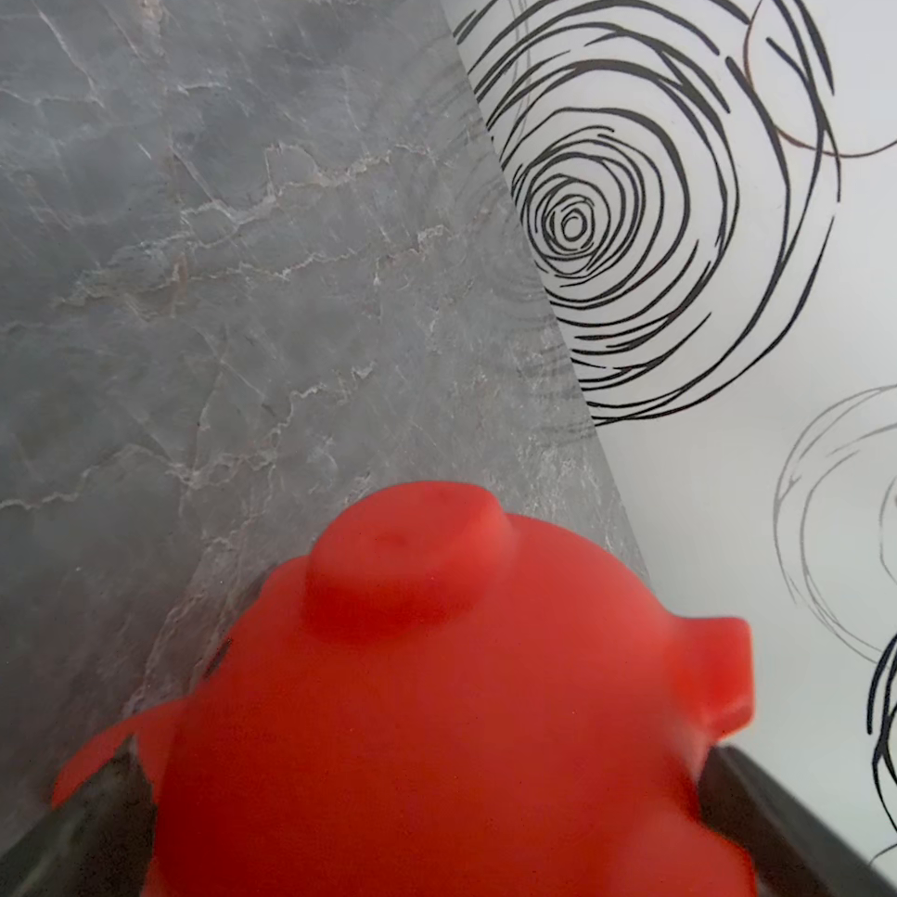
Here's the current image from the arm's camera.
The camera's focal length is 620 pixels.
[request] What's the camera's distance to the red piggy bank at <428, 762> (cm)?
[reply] 7.6 cm.
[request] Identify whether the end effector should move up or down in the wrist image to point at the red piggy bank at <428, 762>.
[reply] Up.
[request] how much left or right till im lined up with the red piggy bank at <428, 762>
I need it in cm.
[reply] Right: 0.1 cm.
